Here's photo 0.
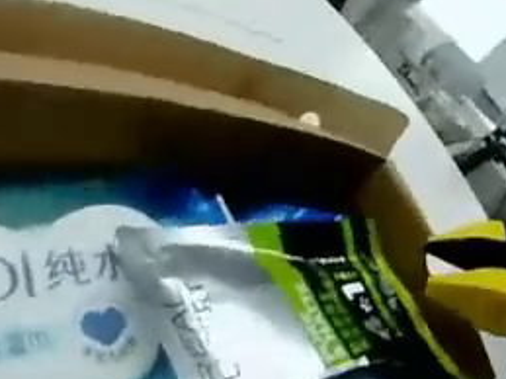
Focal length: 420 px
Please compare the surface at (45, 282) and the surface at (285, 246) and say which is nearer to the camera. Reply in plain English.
The surface at (45, 282), I think.
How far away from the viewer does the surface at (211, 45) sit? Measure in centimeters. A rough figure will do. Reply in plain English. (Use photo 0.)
Close to 32 cm.
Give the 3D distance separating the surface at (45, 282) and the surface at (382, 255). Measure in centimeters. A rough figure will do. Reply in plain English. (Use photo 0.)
It's about 18 cm.
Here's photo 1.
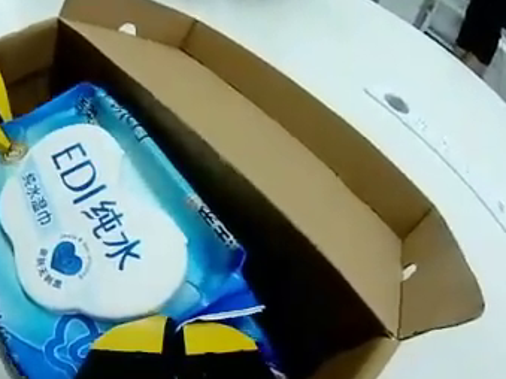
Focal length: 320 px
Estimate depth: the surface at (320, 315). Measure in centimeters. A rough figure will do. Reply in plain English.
It's roughly 13 cm from the lens.
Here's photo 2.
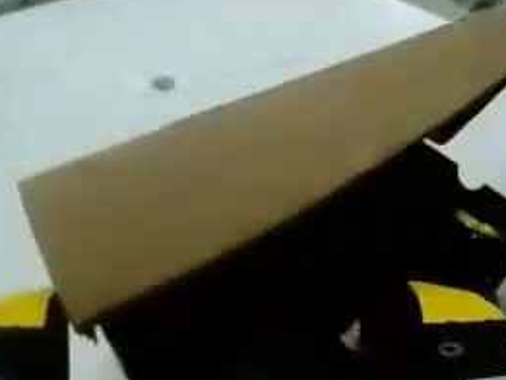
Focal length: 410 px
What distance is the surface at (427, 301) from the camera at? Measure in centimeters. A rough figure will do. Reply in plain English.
10 cm or so.
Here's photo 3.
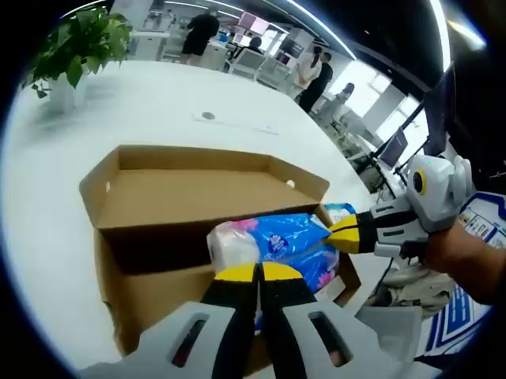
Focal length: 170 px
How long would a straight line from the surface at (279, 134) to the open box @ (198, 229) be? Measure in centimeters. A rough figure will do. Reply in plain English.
Roughly 47 cm in a straight line.
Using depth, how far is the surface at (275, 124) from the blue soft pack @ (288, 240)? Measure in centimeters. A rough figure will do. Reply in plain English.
Somewhere around 54 cm.
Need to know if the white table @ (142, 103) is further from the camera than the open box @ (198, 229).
Yes.
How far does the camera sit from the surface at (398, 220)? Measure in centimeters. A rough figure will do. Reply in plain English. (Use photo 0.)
24 cm.
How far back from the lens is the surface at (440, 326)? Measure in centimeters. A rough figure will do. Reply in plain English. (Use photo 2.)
Around 9 cm.
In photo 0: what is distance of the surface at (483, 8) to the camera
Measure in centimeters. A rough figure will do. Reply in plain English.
416 cm, roughly.
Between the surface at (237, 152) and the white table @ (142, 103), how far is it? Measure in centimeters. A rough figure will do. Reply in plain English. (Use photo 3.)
Straight line: 33 cm.
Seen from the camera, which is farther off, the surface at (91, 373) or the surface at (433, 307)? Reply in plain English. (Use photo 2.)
the surface at (91, 373)
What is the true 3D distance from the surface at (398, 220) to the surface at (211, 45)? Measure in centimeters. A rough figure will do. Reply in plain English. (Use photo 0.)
Approximately 20 cm.
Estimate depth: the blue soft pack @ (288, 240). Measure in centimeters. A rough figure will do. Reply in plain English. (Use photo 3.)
14 cm or so.
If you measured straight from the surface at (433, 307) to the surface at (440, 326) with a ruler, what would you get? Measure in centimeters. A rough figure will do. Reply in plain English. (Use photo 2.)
They're about 1 cm apart.
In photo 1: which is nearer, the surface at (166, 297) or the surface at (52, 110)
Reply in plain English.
Should be the surface at (166, 297).
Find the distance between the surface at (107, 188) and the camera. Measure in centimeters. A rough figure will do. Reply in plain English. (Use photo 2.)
About 10 cm.
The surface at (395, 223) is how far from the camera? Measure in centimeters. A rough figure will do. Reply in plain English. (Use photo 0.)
I'd say 24 cm.
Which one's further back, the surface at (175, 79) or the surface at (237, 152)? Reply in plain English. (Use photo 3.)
The surface at (175, 79) sits farther back.
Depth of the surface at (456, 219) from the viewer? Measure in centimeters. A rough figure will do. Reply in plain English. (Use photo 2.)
Approximately 31 cm.
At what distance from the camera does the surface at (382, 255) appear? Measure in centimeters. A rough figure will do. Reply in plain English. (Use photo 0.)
24 cm, roughly.
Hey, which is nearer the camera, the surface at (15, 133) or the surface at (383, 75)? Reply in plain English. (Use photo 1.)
The surface at (15, 133) sits closer.
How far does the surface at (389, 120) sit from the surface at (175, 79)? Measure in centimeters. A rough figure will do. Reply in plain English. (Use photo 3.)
About 493 cm apart.
